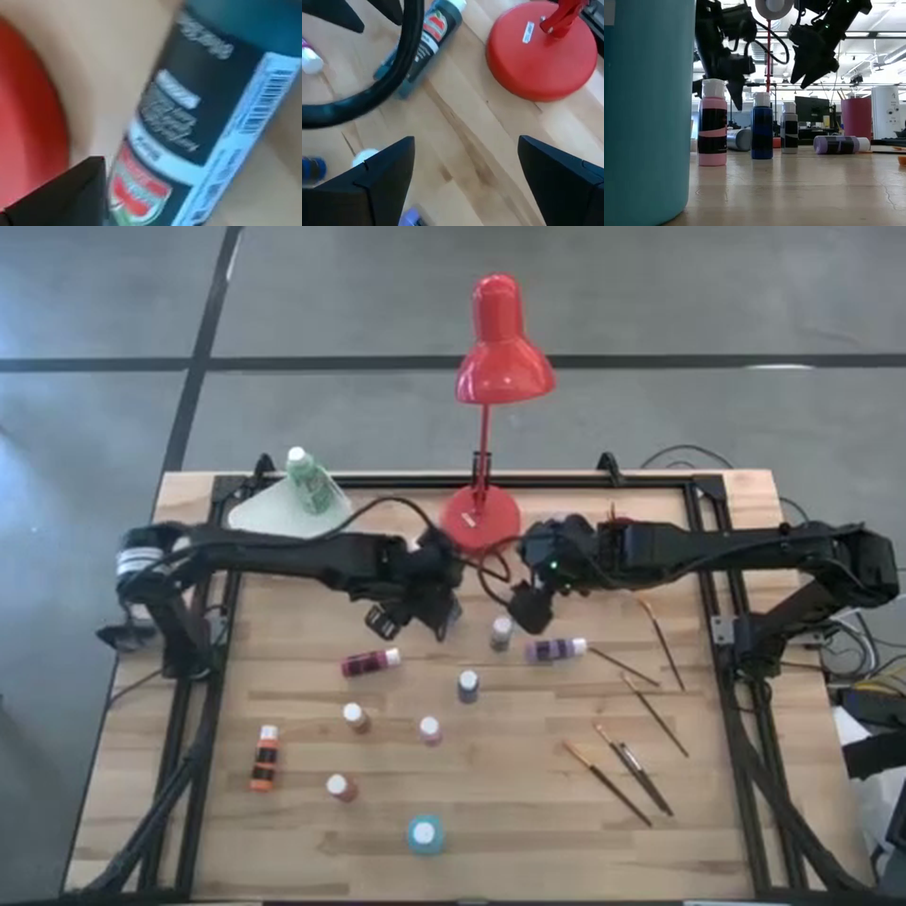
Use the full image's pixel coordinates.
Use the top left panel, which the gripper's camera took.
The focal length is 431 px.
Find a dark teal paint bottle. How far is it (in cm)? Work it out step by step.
Location: (203, 111)
Edge pixels: (139, 102), (251, 148)
Size in the image = √((251 - 139)² + (148 - 102)²) = 121 px
Actual size ≈ 4.5 cm
Depth = focal length · actual size / size in the image = 431 · 4.5 / 121 = 16.0 cm
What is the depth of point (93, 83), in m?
0.225
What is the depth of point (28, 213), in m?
0.074
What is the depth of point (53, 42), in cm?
22.8
